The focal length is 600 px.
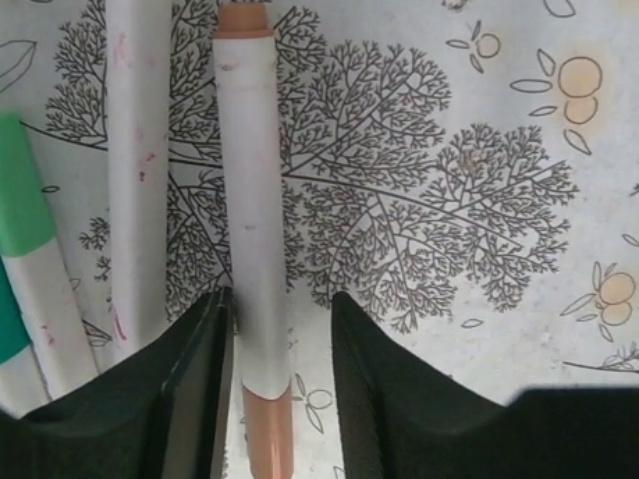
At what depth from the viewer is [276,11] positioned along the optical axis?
12.8 centimetres

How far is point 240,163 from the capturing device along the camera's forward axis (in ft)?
0.417

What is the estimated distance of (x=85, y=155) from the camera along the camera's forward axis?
13.3 cm

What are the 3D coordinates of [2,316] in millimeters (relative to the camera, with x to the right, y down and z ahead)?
(-74, 18, 135)

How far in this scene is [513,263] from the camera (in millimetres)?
159

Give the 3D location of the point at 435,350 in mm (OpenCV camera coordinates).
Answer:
(31, 30, 166)

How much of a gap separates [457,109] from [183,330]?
8.1 centimetres

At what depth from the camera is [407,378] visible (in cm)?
9.0

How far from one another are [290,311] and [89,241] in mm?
53

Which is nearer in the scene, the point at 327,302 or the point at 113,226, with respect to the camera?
the point at 113,226

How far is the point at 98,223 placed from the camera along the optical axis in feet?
0.456

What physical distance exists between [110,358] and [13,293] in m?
0.030

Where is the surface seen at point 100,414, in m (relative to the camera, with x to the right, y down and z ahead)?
(-0.026, 0.021, 0.070)

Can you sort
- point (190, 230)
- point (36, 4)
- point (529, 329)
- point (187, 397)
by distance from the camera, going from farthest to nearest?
point (529, 329) > point (190, 230) > point (36, 4) > point (187, 397)

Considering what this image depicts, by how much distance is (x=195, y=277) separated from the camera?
0.148 metres

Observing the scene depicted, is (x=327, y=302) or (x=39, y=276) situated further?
(x=327, y=302)

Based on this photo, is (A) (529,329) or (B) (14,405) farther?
(A) (529,329)

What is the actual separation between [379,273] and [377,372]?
65 millimetres

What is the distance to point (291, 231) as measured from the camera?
14.7 centimetres

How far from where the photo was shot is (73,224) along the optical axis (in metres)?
0.138

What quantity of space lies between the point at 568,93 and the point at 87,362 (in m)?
0.134

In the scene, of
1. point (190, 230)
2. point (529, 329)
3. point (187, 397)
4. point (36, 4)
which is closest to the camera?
point (187, 397)

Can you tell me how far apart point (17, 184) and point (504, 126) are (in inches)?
4.45
